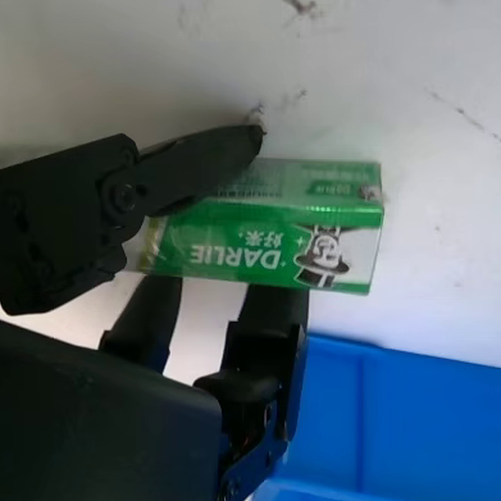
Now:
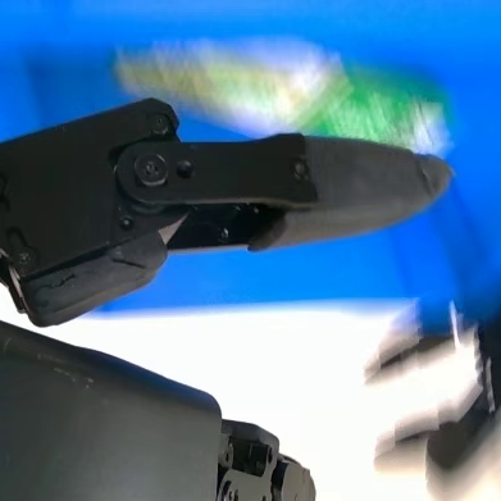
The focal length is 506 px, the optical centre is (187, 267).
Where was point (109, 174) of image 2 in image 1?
moved
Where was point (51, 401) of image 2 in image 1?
on the gripper
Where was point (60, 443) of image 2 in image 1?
on the gripper
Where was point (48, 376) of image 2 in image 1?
on the gripper
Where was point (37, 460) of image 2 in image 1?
on the gripper
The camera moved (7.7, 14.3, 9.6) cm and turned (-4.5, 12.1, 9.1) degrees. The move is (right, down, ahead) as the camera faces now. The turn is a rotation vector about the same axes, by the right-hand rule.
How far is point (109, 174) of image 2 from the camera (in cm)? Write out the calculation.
Match in image 1: it moved, so can't triangulate
Depth by eye ~ 8.6 cm
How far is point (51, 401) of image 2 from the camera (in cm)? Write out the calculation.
Match in image 1: it moves with the camera, so can't triangulate
Depth by eye ~ 6.8 cm
